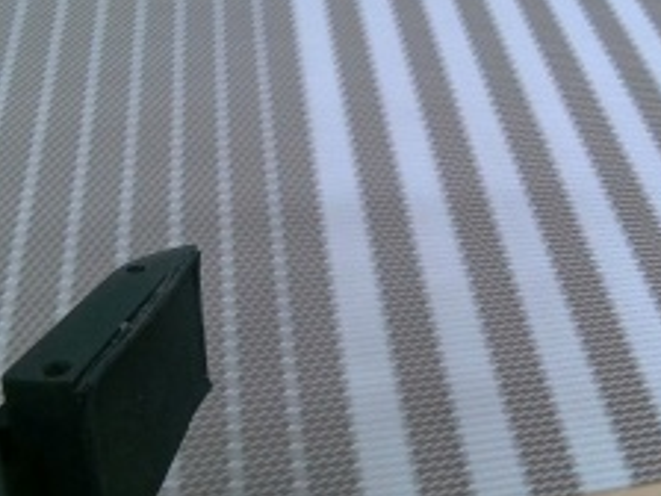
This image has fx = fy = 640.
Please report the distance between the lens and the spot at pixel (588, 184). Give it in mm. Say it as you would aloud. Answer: one hundred seventy-five millimetres
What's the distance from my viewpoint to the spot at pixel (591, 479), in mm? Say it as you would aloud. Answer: one hundred thirty millimetres
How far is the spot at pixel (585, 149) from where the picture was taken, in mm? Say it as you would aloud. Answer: one hundred eighty-two millimetres
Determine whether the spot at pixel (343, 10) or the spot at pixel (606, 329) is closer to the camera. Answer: the spot at pixel (606, 329)
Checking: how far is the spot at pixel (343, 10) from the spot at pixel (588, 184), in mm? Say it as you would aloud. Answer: one hundred three millimetres
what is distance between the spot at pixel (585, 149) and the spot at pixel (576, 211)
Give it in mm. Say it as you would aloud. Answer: twenty-four millimetres
